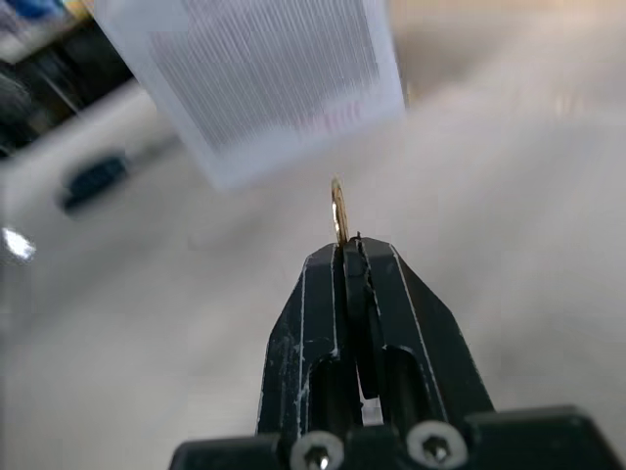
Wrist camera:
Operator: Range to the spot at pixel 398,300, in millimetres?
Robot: 67
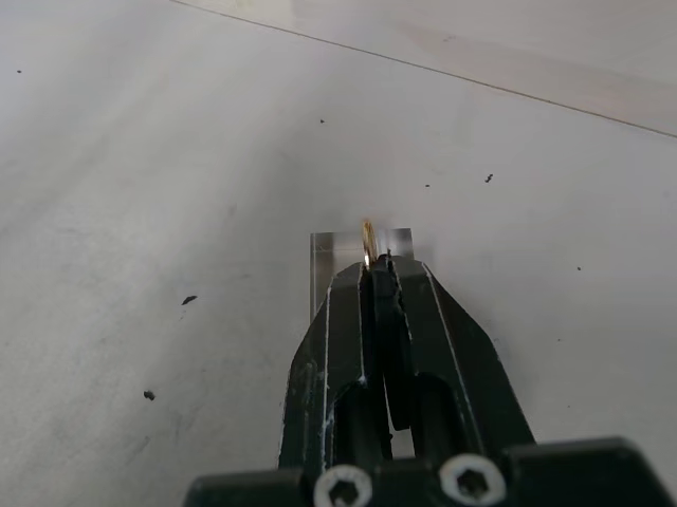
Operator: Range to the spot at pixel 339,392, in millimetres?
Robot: 61
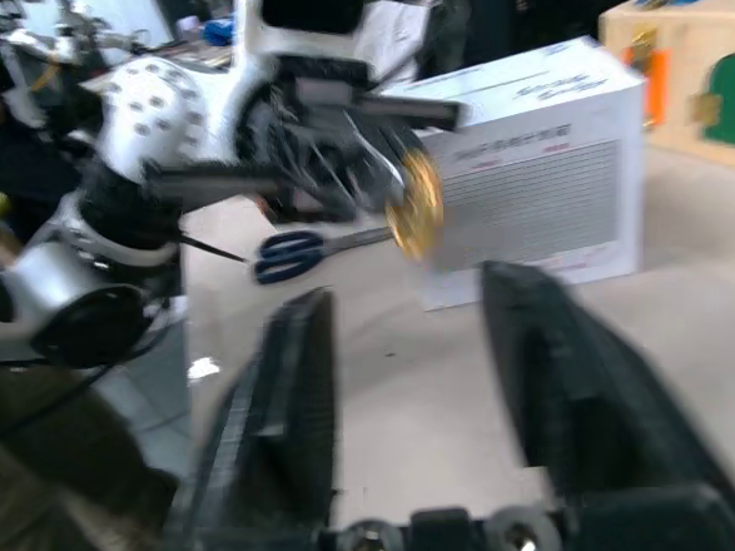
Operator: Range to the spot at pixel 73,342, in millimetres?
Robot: 314
